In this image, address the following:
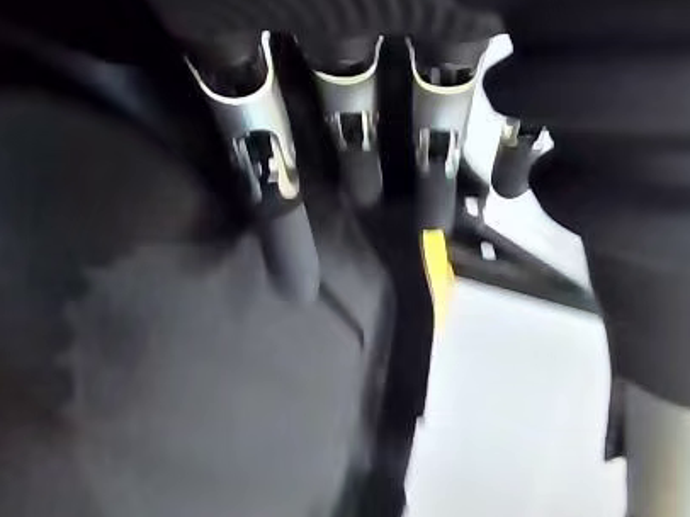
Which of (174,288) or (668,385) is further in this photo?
(174,288)

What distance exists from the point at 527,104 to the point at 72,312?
0.334ft

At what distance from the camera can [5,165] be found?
0.365ft

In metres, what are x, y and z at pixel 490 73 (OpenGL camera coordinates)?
(0.019, 0.023, -0.069)

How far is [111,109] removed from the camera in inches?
4.94

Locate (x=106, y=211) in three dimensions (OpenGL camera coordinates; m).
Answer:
(-0.052, 0.010, -0.124)

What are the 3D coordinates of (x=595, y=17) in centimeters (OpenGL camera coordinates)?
(2.5, 2.4, -5.3)

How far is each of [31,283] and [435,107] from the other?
0.306ft

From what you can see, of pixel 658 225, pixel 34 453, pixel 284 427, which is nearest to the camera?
pixel 658 225

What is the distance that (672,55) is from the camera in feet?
0.163

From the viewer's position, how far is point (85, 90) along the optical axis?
0.122 m

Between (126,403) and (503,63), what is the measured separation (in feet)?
0.357

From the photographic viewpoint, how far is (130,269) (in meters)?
0.128

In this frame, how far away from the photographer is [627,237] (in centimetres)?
5.8

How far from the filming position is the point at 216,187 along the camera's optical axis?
0.142 m

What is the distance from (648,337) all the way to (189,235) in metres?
0.108

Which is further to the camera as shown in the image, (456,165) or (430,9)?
(456,165)

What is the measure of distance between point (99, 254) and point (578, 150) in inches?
4.06

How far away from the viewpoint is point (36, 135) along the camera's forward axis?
0.115 meters

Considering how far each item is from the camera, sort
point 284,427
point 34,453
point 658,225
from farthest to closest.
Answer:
point 284,427
point 34,453
point 658,225

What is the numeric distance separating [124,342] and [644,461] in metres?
0.108

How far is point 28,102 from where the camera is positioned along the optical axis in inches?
4.50

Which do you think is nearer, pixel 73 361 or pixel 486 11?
pixel 486 11
